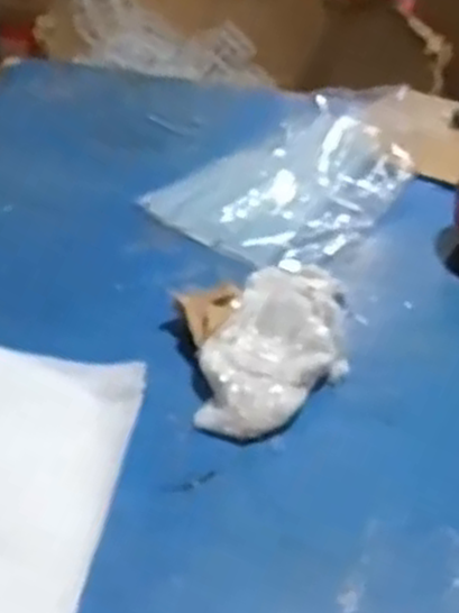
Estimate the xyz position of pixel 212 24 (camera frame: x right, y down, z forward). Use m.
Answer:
(-0.041, -0.658, 2.042)

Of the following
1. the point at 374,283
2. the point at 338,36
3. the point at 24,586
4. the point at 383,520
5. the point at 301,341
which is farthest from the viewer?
the point at 338,36

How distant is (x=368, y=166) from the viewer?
988 mm

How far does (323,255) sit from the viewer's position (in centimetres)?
85.9

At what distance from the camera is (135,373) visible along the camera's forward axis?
2.041 ft

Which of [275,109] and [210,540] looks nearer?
[210,540]

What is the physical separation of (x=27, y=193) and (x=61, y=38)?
39.48 inches

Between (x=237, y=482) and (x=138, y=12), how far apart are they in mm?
1389

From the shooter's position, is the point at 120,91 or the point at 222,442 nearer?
the point at 222,442

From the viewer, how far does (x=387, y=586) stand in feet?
1.818

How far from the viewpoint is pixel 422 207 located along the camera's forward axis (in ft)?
3.143

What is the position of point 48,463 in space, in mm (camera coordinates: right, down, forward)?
(-121, 105, 559)

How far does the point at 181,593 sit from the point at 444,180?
0.636 metres

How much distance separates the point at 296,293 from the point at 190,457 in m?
0.190

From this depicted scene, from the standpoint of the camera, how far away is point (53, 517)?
52.8 centimetres

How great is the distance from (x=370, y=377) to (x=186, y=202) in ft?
0.961

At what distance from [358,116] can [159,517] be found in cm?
61.6

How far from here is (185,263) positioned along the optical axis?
84.5 cm

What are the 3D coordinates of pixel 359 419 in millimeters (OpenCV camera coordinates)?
(106, 92, 693)

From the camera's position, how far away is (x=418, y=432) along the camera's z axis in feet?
2.245

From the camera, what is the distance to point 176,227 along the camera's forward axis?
892mm

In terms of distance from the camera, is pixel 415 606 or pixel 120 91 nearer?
pixel 415 606

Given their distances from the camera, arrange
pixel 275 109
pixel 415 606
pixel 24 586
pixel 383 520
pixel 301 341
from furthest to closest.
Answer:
pixel 275 109 → pixel 301 341 → pixel 383 520 → pixel 415 606 → pixel 24 586
